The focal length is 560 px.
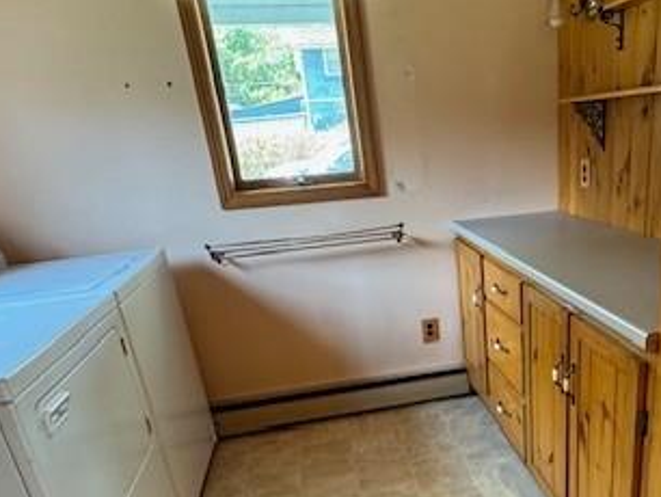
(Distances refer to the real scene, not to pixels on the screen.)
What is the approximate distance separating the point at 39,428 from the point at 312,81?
5.64 ft

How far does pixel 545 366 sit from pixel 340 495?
990mm

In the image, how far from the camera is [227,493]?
7.48 feet

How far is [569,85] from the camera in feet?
8.10

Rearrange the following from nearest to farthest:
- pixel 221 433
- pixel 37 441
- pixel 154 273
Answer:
1. pixel 37 441
2. pixel 154 273
3. pixel 221 433

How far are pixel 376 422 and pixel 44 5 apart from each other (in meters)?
2.04

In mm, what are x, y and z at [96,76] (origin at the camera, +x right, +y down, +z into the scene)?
(-811, -598, 2512)

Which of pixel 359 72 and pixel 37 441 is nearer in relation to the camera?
pixel 37 441

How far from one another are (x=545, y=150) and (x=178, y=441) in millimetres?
1980

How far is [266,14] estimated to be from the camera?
2.49 m

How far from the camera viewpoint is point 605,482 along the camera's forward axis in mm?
1308

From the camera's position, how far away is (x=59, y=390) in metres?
1.39

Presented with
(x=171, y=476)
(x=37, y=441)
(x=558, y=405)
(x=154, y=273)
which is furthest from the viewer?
(x=154, y=273)

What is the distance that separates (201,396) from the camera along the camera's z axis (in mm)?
2570

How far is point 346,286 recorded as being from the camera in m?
2.69

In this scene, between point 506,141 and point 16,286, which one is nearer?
point 16,286

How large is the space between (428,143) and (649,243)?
1.09 meters

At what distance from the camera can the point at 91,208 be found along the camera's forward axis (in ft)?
8.52

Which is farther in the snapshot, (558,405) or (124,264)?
(124,264)

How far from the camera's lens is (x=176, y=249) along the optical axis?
104 inches

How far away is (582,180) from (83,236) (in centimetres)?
210

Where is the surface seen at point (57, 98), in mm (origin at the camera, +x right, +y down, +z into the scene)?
(-951, -514, 2527)

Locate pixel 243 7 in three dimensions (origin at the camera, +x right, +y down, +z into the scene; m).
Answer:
(-0.28, -0.89, 2.49)
